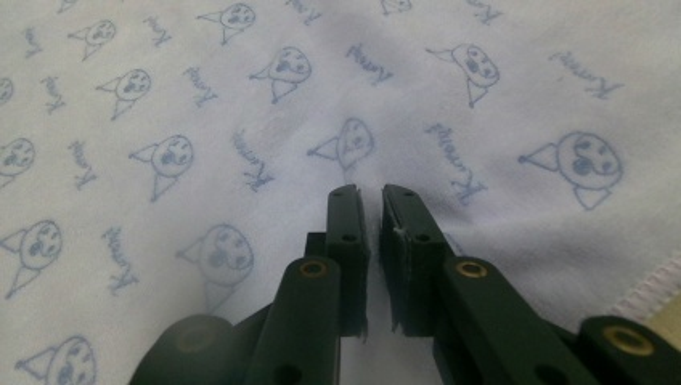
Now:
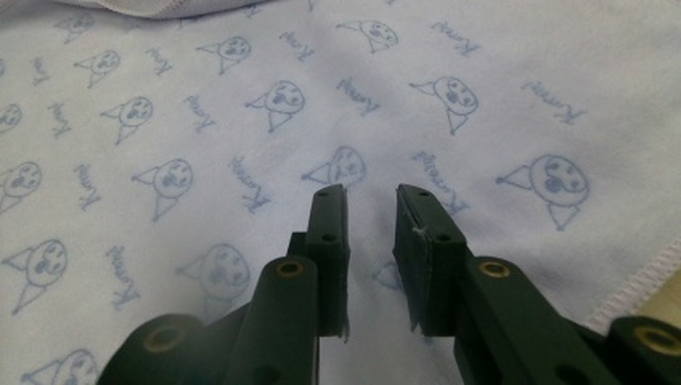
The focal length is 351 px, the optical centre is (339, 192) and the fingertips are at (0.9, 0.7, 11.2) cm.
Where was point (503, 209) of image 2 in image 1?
[524, 192]
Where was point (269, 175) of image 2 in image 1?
[273, 151]
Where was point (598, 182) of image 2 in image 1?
[633, 163]
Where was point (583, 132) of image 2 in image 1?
[619, 107]
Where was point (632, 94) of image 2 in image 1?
[678, 65]
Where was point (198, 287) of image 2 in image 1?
[197, 272]
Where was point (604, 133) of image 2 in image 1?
[643, 109]
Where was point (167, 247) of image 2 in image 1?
[166, 229]
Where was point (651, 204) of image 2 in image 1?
out of view
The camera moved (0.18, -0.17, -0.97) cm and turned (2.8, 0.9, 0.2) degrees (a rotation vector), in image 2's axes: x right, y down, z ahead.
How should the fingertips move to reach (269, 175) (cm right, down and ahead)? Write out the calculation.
Match in image 1: (273, 151)
Lens distortion: small
Corrected for the turn = (273, 151) rotated by (-2.8, -0.9, -0.2) degrees = (267, 168)
Disparity in y = 168 - 175 = -7 px, too small to triangulate
Estimated depth: about 14.5 cm
Right of the camera = (x - centre x) * depth / focal length = (269 - 339) * 14.5 / 351 = -2.9 cm
Down from the camera = (y - centre y) * depth / focal length = (175 - 192) * 14.5 / 351 = -0.7 cm
Offset = (right, down, depth) - fingertips = (-2.9, -0.7, 14.5) - (0.9, 0.7, 11.2) = (-3.8, -1.4, 3.3) cm
If I closed now, would that point be between the fingertips? no
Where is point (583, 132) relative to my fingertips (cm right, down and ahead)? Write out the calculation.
Match in image 1: (619, 107)
Lens distortion: small
Corrected for the turn = (619, 107) rotated by (-2.8, -0.9, -0.2) degrees = (607, 125)
Disparity in x = 607 - 583 = 24 px
Pixels from centre = 607 - 339 = 268 px
Depth = (focal length * move right - pixels from centre * move ahead) / disparity = (351 * 0.18 - 268 * (-0.97)) / 24 = (63.18 - (-259.96)) / 24 = 323.14 / 24 = 13.5 cm
Right of the camera = (x - centre x) * depth / focal length = (583 - 339) * 13.5 / 351 = 9.4 cm
Down from the camera = (y - centre y) * depth / focal length = (132 - 192) * 13.5 / 351 = -2.3 cm
Offset = (right, down, depth) - fingertips = (9.4, -2.3, 13.5) - (0.9, 0.7, 11.2) = (8.5, -3.0, 2.3) cm
If I closed now, would that point be between the fingertips? no
